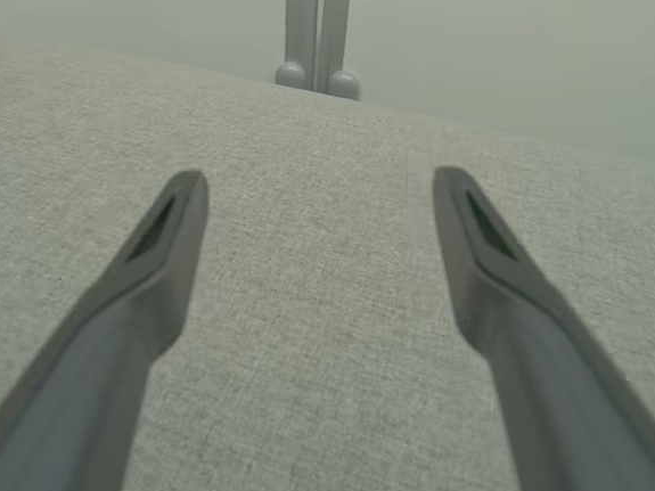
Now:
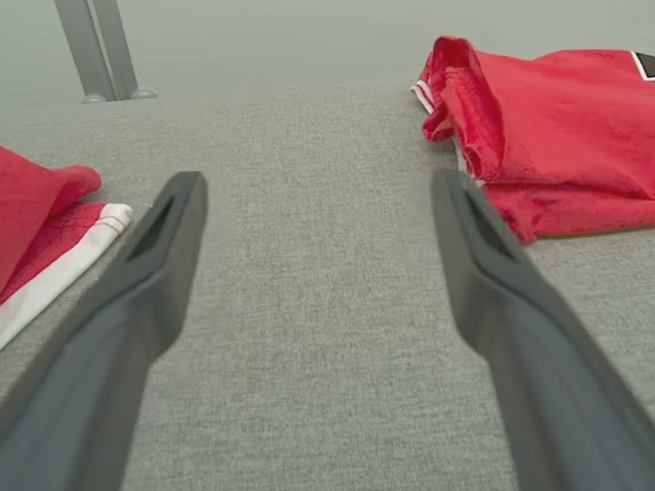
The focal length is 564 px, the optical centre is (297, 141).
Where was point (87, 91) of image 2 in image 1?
[287, 56]
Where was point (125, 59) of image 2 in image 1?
[339, 32]
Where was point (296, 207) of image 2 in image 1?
hidden
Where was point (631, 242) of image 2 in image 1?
out of view
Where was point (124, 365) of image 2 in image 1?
on the gripper
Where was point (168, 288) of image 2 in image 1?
on the gripper
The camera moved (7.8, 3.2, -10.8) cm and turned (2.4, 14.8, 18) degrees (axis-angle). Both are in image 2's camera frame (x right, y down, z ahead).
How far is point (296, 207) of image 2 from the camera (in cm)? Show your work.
In image 1: hidden, so can't triangulate
Depth ~ 31.0 cm
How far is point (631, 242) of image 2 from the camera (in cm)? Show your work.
In image 1: out of view, so can't triangulate
Depth ~ 27.3 cm
